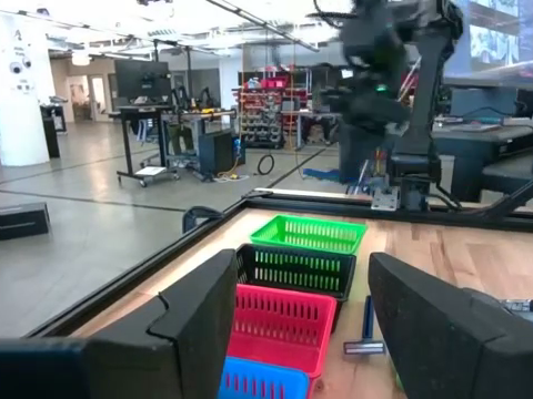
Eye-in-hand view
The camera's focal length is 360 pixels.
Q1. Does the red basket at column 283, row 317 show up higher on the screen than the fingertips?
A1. No.

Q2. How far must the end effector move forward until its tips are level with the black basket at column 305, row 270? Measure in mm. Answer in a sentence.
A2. The forward offset of the black basket at column 305, row 270 from the gripper's fingertips along the gripper's pointing direction is 297 millimetres.

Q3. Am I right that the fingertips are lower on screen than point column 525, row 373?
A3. No.

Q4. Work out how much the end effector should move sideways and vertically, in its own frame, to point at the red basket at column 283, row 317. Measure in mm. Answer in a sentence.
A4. The in-plane displacement from the gripper axis to the red basket at column 283, row 317 amounts to 2 millimetres right and 183 millimetres down.

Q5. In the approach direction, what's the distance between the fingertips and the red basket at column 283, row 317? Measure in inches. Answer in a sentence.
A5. The forward distance from the fingertips along the gripper's pointing direction to the red basket at column 283, row 317 is 8.4 inches.

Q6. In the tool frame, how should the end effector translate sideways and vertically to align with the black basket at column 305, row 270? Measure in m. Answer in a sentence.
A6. To center the black basket at column 305, row 270 on the tool axis, the gripper moves 0.033 metres right and 0.178 metres down.

